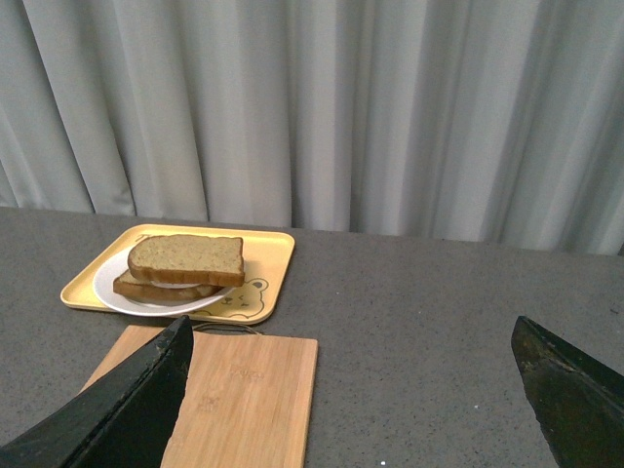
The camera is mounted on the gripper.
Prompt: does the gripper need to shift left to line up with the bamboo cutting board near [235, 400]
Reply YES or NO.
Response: YES

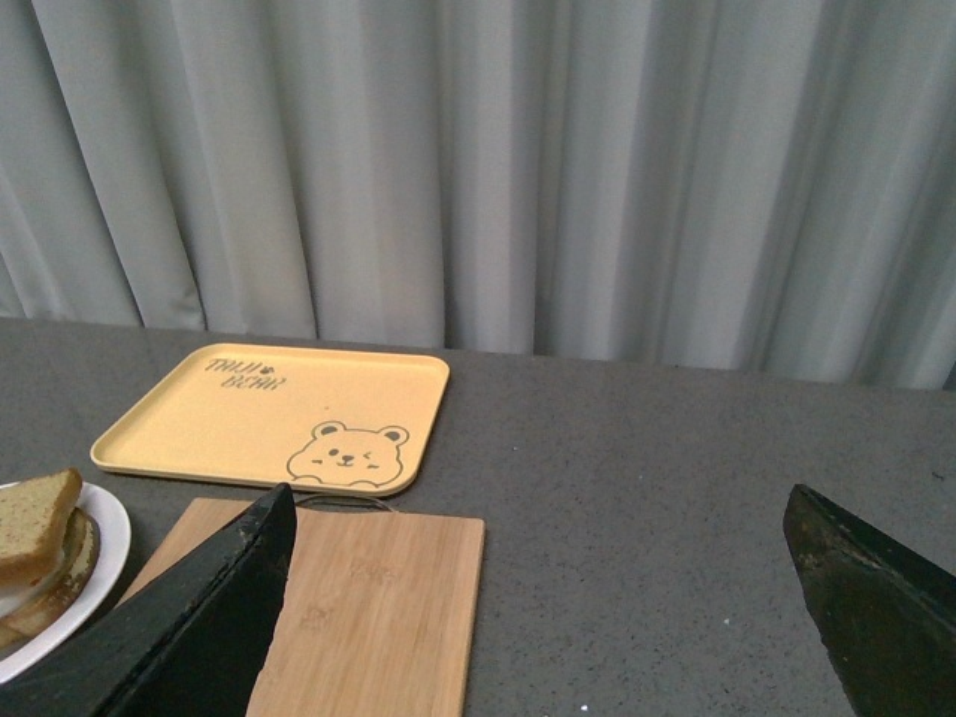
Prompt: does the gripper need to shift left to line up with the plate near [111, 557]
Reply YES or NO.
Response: YES

